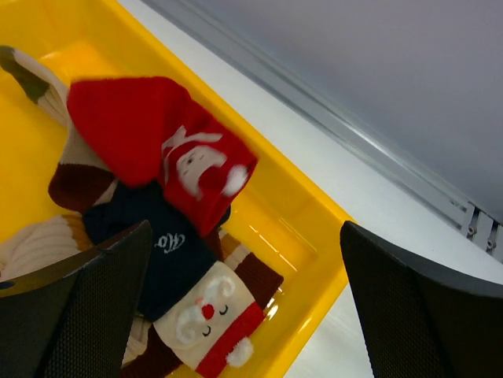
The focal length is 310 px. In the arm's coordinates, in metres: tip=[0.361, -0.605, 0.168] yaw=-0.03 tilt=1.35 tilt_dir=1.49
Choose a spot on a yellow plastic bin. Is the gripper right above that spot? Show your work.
Yellow plastic bin: pixel (302, 240)
Where the gripper would land: (214, 275)
Error right in the image ≈ 0.087 m
Error up in the image ≈ 0.041 m
Image right, in the arm's axes = (cos(yaw), sin(yaw)) = (cos(-0.03), sin(-0.03)) = (1.000, -0.030)
Image up, in the arm's axes = (-sin(yaw), cos(yaw)) = (0.030, 1.000)
Move = error right * image right + error up * image up = 0.087 * (1.000, -0.030) + 0.041 * (0.030, 1.000) = (0.088, 0.038) m
New position = tip + move = (0.361, -0.605) + (0.088, 0.038) = (0.449, -0.567) m
Distance to move = sqrt(0.088^2 + 0.038^2) = 0.096 m
Lined up (within 0.02 m)? 0.096 >= 0.02, so no
